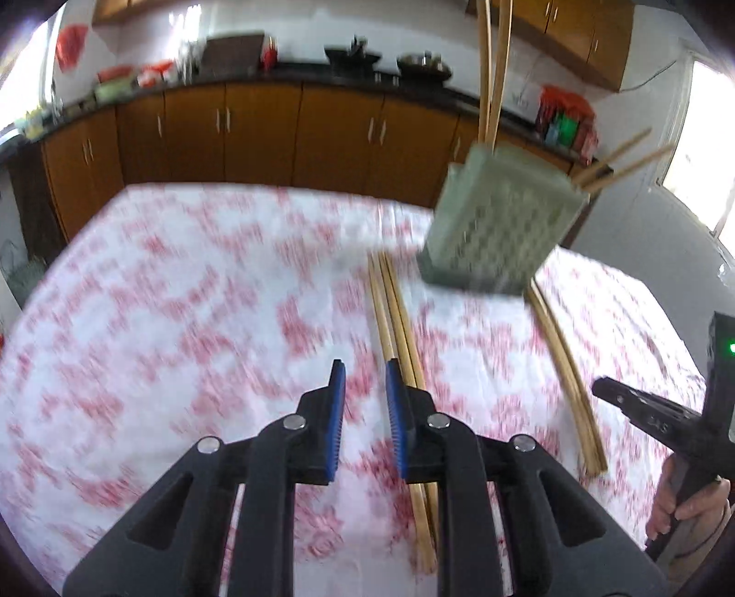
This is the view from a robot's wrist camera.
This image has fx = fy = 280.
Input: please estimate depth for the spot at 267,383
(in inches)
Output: 6.6
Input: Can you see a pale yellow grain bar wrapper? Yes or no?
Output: No
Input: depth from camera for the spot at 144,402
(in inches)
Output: 5.2
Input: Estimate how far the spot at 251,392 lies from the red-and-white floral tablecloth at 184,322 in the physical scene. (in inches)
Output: 3.2
